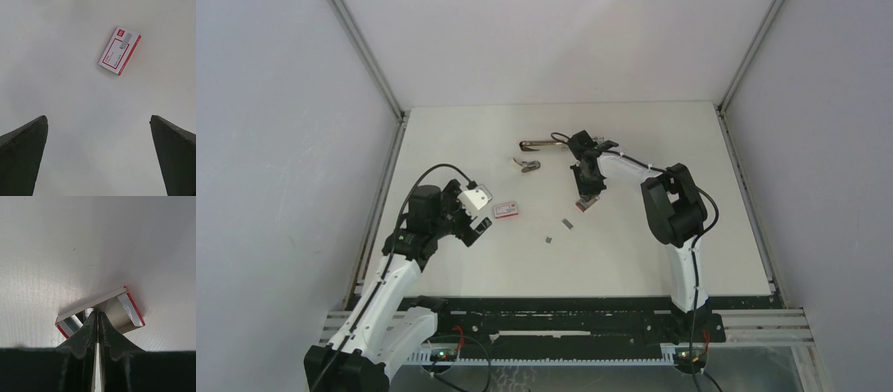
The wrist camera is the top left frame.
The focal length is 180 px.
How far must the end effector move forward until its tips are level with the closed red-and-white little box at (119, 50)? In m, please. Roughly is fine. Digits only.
0.15
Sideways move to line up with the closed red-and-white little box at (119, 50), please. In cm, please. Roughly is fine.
3 right
